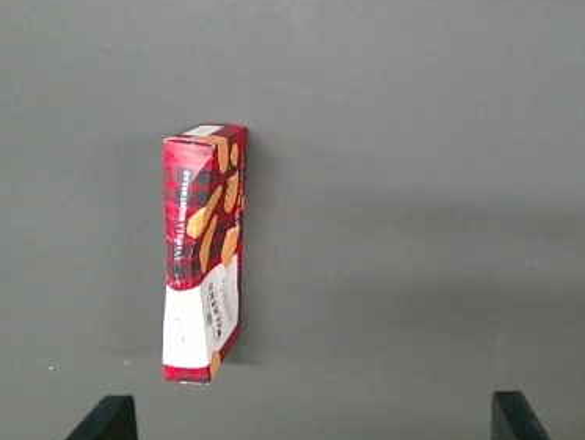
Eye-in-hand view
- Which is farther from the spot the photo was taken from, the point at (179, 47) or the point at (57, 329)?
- The point at (57, 329)
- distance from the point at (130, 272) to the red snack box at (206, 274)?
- ~96 mm
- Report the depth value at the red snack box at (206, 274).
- ~524 mm
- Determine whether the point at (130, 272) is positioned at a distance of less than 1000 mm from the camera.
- Yes
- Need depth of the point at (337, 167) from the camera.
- ~536 mm
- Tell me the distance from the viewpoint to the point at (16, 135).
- ~555 mm
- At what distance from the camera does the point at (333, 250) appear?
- ~559 mm
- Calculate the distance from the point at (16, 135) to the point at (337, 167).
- ~282 mm
